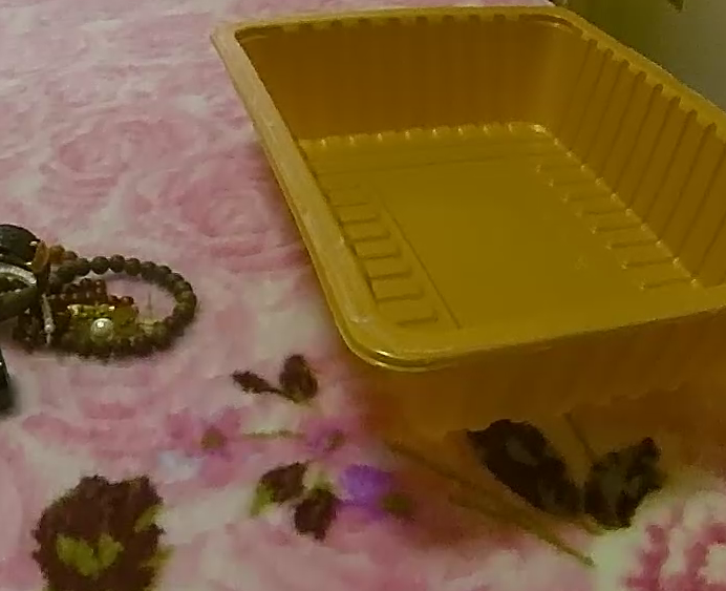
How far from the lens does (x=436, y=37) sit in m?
0.39

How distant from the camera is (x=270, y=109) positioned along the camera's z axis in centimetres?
29.8

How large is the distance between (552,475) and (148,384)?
14.0 centimetres

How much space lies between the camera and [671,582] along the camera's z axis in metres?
0.21

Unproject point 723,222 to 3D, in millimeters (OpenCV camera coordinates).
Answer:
(156, -36, 312)

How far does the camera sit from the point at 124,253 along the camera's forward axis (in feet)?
1.08

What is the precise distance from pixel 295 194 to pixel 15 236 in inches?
4.20

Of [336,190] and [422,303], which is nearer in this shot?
[422,303]

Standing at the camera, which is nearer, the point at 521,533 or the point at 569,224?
the point at 521,533

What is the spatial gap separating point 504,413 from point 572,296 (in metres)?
0.09

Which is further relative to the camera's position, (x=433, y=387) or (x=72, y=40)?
(x=72, y=40)

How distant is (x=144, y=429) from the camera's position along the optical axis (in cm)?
24.7

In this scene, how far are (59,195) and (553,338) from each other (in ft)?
0.87

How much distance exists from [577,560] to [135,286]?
0.20 m

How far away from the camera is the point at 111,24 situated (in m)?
0.61

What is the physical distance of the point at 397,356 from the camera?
18.8 cm

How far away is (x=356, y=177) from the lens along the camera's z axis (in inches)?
14.71

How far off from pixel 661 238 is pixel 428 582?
0.21 m

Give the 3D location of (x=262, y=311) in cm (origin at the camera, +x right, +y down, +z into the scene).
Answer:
(-3.8, 0.6, 30.1)

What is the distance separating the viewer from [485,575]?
0.21 m

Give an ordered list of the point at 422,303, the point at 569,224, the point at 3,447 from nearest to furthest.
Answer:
the point at 3,447, the point at 422,303, the point at 569,224

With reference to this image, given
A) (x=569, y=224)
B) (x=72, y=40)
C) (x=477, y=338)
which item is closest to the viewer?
(x=477, y=338)

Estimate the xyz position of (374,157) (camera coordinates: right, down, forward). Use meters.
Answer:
(0.007, -0.069, 0.391)
